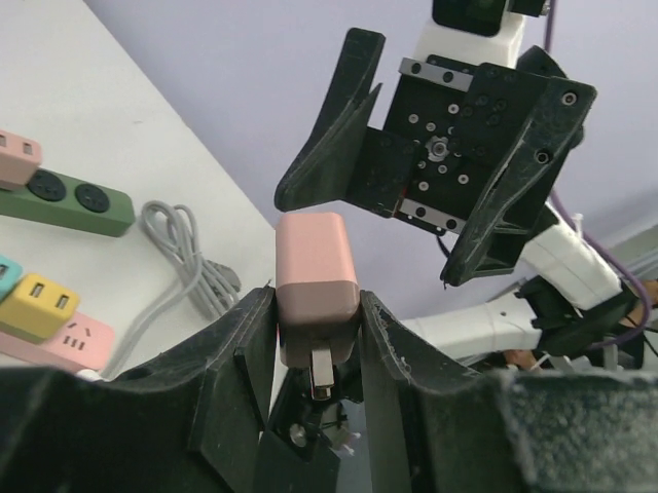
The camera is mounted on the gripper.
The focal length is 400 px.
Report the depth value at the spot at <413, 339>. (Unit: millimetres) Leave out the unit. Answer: 93
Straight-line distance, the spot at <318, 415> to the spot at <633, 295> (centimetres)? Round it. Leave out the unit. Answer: 41
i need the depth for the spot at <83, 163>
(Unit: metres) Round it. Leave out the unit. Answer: 0.48
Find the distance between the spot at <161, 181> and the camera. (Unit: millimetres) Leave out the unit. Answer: 578
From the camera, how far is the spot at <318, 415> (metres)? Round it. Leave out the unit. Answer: 0.56
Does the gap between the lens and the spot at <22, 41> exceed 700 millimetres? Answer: No
